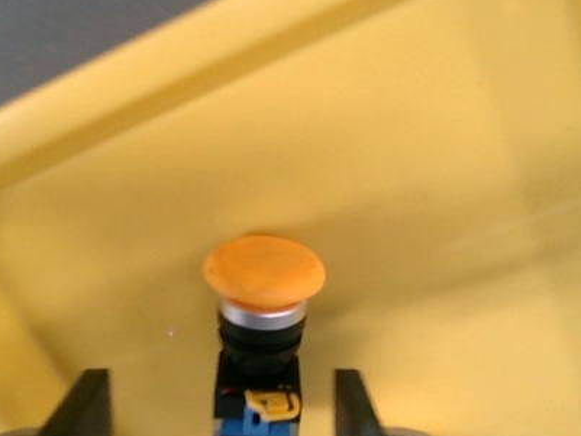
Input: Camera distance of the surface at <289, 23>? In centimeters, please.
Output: 15.0 cm.
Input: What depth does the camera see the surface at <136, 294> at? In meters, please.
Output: 0.206 m.
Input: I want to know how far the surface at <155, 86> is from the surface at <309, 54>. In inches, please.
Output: 2.0 in.
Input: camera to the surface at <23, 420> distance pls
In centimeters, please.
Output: 20.0 cm.
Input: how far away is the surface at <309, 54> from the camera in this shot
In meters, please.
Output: 0.177 m.
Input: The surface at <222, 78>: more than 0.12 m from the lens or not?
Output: Yes.
